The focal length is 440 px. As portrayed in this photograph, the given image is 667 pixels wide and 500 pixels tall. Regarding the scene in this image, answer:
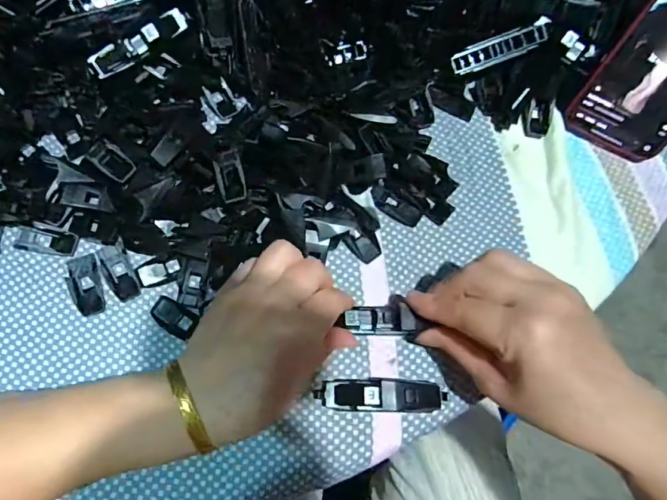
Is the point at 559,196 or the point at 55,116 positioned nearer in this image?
the point at 55,116

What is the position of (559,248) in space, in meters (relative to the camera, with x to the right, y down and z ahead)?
(0.165, -0.001, 0.339)

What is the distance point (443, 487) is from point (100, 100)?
487 millimetres

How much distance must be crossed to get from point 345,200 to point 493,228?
0.369 feet

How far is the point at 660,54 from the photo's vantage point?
0.335 m

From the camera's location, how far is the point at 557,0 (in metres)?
0.354

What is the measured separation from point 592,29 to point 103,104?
386 mm

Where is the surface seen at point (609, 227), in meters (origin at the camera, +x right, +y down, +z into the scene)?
(0.205, -0.017, 0.348)

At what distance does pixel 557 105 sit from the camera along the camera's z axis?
1.202 ft

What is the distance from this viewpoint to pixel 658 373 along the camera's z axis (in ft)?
4.288

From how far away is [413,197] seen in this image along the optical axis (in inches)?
13.16

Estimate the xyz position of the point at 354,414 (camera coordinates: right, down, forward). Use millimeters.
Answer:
(13, 104, 284)

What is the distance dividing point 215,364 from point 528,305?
0.529 feet

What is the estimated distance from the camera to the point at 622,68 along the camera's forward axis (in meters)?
0.343

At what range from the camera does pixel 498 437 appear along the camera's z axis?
1.677ft

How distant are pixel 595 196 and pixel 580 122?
61 millimetres

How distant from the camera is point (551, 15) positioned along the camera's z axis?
35.7cm

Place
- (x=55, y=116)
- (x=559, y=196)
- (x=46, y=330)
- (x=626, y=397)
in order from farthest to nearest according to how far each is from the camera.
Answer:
(x=559, y=196) > (x=55, y=116) > (x=46, y=330) > (x=626, y=397)

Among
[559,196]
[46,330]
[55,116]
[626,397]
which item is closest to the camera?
[626,397]

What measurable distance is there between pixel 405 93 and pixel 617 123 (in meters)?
0.165

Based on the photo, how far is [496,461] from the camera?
19.60 inches

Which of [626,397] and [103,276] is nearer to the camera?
[626,397]

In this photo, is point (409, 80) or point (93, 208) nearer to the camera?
point (93, 208)
